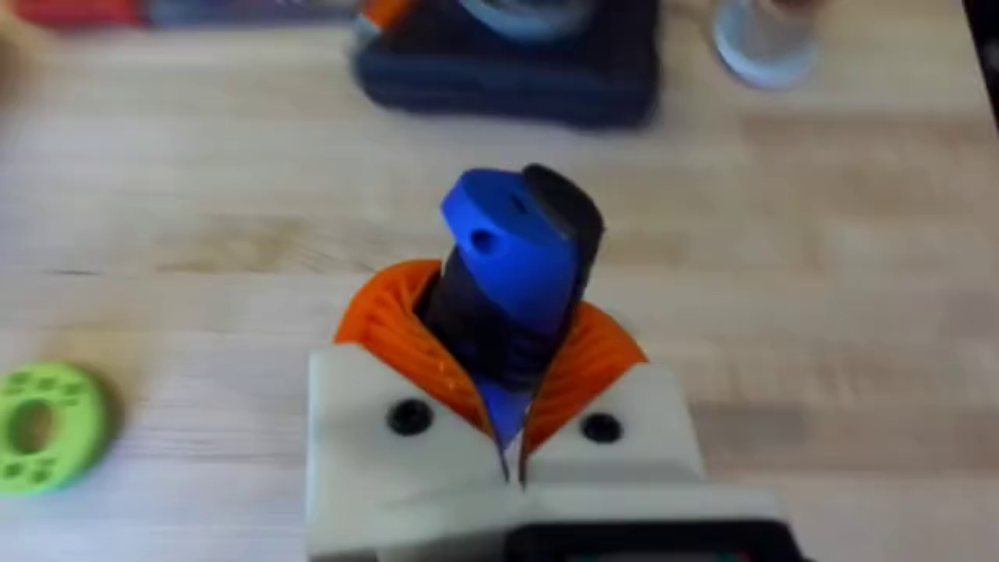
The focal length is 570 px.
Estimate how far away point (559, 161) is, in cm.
46.1
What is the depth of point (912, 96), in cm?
47.9
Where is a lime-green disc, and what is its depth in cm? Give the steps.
Pixel: (53, 403)
Opposite edges: (54, 364), (54, 487)
Size in the image = 487 - 364 = 123 px
Physical size ≈ 8.2 cm
Distance from the camera = focal length · physical size / size in the image = 570 · 8.2 / 123 = 38.0 cm
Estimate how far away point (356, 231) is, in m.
0.444
